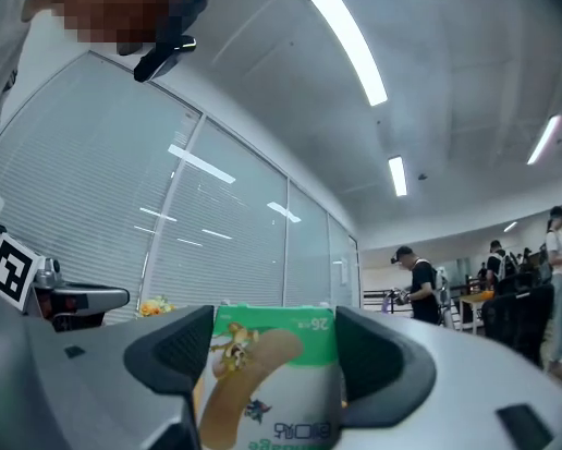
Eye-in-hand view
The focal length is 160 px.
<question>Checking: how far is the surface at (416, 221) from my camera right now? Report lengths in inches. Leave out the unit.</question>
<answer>130.9</answer>
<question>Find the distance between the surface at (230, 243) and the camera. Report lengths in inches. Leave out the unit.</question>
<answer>42.0</answer>
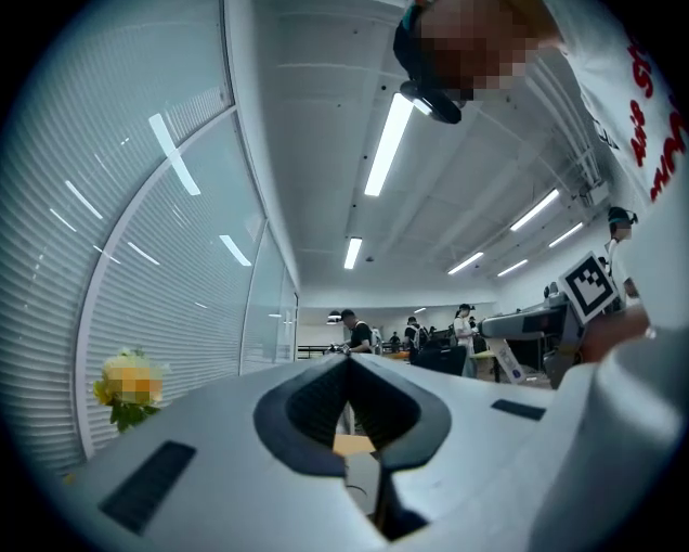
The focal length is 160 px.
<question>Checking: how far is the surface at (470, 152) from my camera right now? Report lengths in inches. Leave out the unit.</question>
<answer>74.6</answer>
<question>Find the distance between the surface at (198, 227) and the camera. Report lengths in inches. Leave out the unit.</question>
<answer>24.3</answer>
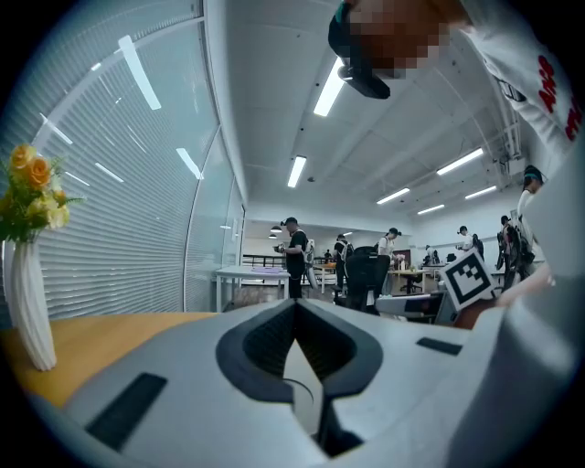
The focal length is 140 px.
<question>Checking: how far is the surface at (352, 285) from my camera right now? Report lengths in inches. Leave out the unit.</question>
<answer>51.4</answer>
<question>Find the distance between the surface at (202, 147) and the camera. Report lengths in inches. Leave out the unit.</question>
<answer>37.9</answer>
